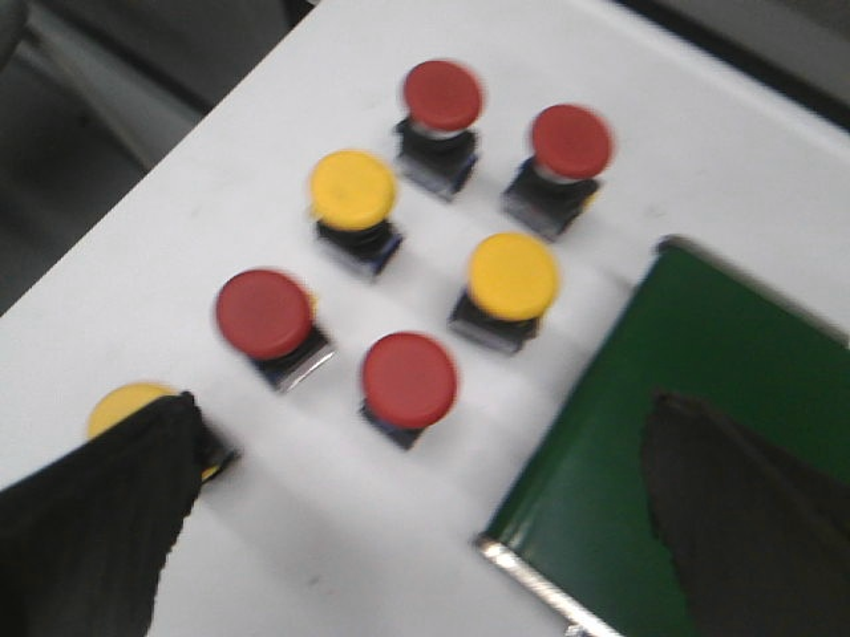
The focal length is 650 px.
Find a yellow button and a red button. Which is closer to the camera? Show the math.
Yellow button: at (352, 185), depth ≈ 27.4 cm
Red button: at (408, 377), depth ≈ 24.7 cm
Depths: 24.7 < 27.4
Closer to the camera: red button
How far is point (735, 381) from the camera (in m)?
0.258
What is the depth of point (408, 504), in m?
0.302
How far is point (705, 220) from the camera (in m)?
0.357
